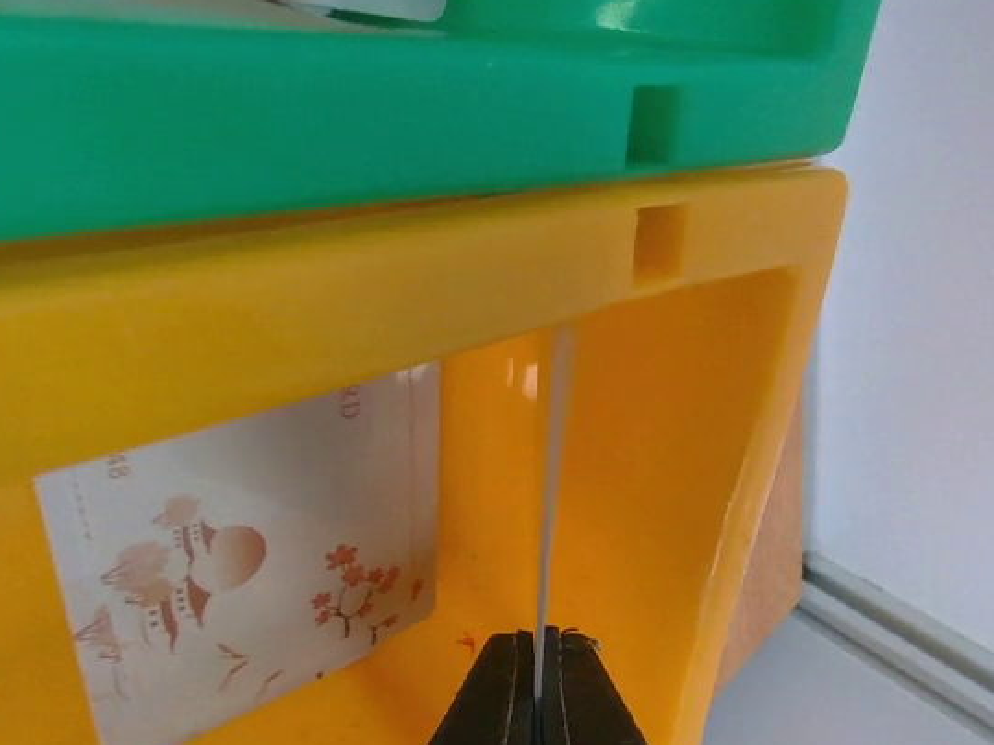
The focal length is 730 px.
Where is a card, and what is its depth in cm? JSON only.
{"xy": [244, 555], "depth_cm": 12.2}
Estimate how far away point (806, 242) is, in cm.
8.4
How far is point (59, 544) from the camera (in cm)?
10.1
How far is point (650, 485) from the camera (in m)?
0.109
